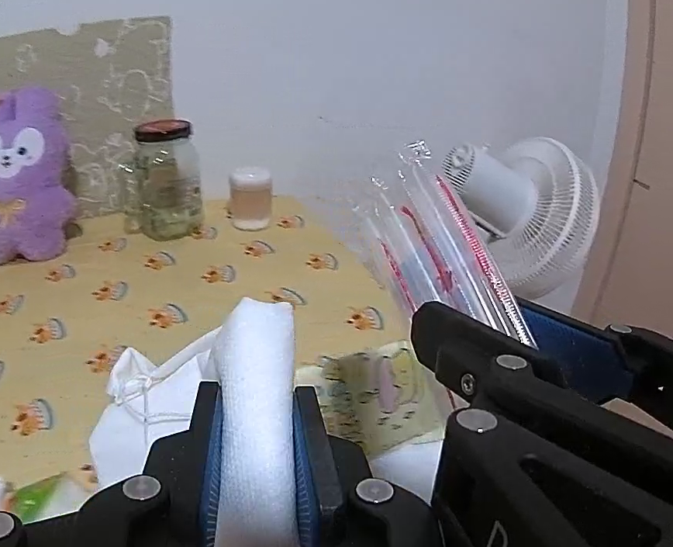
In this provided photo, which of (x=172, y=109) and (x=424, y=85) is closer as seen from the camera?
(x=172, y=109)

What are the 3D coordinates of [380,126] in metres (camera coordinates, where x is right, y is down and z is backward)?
(0.078, -0.244, -0.772)

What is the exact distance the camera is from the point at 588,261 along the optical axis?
1.191 m

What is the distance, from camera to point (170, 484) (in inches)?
2.93

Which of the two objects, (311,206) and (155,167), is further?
(311,206)

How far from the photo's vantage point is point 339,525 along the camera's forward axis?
7.2 cm

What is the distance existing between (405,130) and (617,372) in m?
0.742

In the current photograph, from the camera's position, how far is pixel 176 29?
557 millimetres

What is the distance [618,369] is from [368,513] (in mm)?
76

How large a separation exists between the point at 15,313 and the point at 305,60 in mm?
525

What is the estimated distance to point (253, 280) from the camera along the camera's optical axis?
49.3 cm

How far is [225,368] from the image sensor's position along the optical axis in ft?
0.373

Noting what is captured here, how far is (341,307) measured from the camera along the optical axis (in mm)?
462

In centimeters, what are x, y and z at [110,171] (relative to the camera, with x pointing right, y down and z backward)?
(-31.2, -14.4, -60.4)

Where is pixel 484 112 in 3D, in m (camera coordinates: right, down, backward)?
(0.294, -0.304, -0.858)

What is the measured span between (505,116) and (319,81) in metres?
0.422

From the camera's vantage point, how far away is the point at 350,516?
7.5cm

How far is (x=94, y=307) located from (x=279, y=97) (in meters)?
0.415

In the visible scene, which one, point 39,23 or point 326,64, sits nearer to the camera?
point 39,23

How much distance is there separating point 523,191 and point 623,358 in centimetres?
67.6

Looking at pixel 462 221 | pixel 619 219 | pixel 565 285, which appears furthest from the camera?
pixel 565 285

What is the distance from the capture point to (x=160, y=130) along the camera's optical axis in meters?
0.510

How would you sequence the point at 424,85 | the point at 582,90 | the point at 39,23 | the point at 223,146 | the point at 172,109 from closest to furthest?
the point at 39,23, the point at 172,109, the point at 223,146, the point at 424,85, the point at 582,90
